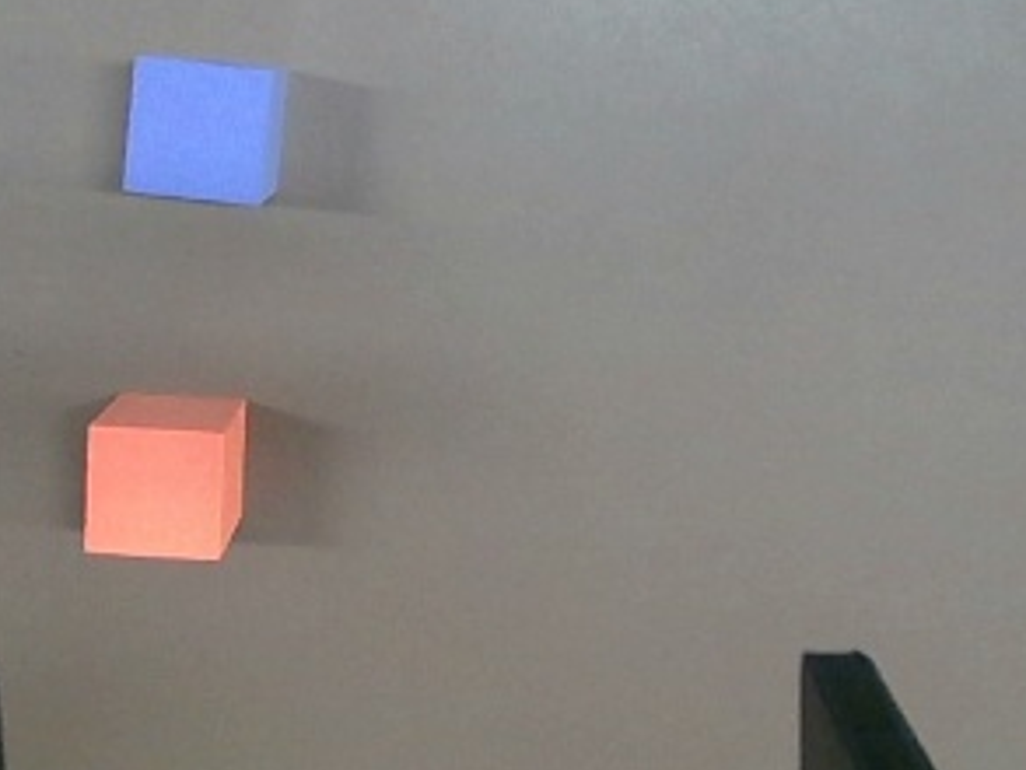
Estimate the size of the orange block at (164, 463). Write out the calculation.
True span: about 7.3 cm
Edges: (159, 553), (169, 396)
Span in pixels = sqrt((169 - 159)^2 + (553 - 396)^2) = 157 px
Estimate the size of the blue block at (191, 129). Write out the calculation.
True span: about 6.6 cm
Edges: (132, 124), (282, 139)
Span in pixels = sqrt((282 - 132)^2 + (139 - 124)^2) = 151 px
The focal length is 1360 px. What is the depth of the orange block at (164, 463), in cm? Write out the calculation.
Depth = focal length * true span / span in pixels = 1360 * 7.3 / 157 = 63.2 cm
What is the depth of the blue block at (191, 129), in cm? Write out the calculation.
Depth = focal length * true span / span in pixels = 1360 * 6.6 / 151 = 59.4 cm
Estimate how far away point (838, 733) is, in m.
0.134
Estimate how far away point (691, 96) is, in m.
0.655
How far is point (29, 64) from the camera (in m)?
0.651
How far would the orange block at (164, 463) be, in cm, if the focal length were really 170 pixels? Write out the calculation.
Depth = focal length * true span / span in pixels = 170 * 7.3 / 157 = 7.9 cm
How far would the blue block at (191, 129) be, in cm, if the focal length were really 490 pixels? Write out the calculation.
Depth = focal length * true span / span in pixels = 490 * 6.6 / 151 = 21.4 cm
